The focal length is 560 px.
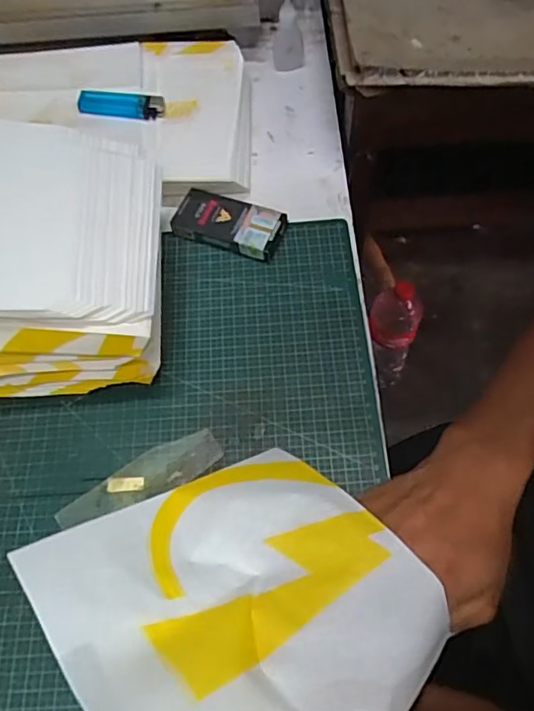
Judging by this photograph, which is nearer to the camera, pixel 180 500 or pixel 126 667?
pixel 126 667

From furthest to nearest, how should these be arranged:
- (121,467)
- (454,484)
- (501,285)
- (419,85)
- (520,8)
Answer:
(501,285) → (520,8) → (419,85) → (121,467) → (454,484)

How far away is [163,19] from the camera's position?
0.600 meters

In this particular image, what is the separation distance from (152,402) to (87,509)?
9.3 cm

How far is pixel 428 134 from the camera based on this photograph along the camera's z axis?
0.549 meters

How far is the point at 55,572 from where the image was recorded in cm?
27.5

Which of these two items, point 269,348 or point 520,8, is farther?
point 520,8

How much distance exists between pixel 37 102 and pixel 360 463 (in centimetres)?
47.3

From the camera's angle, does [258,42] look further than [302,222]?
Yes

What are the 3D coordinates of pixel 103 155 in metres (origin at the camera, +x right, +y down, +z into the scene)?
(-0.132, -0.161, 0.452)

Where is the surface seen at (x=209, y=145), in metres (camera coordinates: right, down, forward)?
(-0.056, -0.204, 0.546)

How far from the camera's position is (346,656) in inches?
10.42

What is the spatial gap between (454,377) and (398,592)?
0.929 meters

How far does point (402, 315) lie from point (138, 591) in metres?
0.758

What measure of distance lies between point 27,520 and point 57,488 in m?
0.030

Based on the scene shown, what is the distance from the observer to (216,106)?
1.830 feet

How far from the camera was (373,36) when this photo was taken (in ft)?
1.568

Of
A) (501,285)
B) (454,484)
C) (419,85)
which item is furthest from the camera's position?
(501,285)

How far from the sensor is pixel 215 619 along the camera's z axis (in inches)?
10.83

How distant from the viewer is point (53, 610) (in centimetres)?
26.0

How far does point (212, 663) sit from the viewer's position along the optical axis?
254 mm

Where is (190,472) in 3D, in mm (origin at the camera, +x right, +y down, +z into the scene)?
(-57, 87, 416)

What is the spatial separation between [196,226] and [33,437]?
22.6 cm
